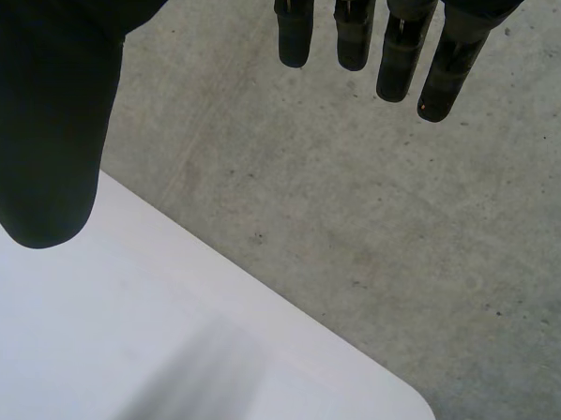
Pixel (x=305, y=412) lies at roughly 18.8 in from the camera.
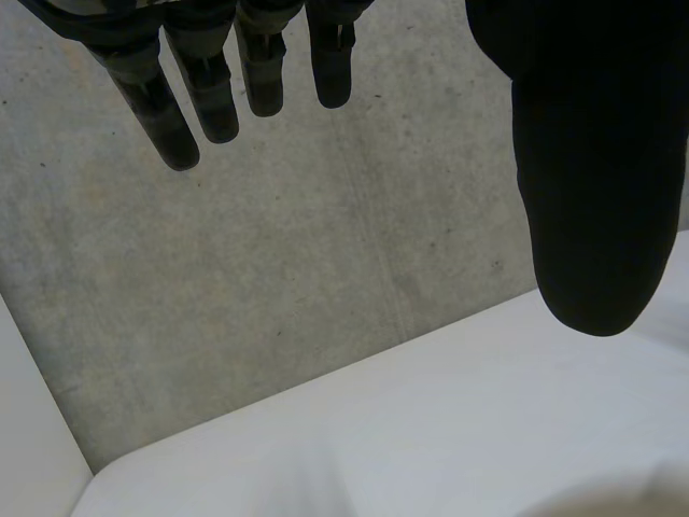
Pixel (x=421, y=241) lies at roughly 30.0 in from the camera.
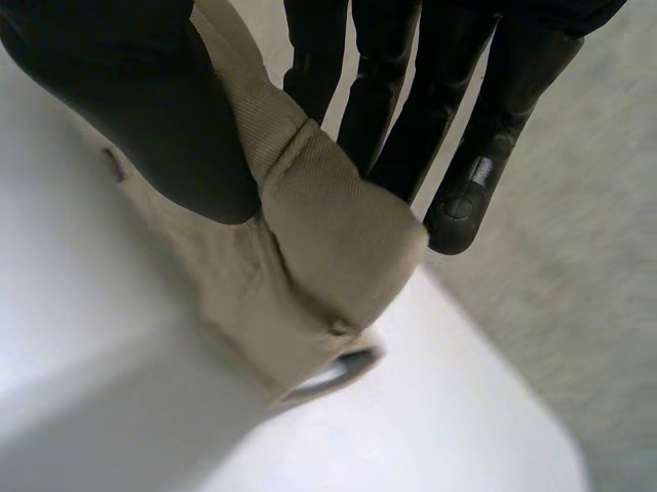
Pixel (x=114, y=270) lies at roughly 11.6 in from the camera.
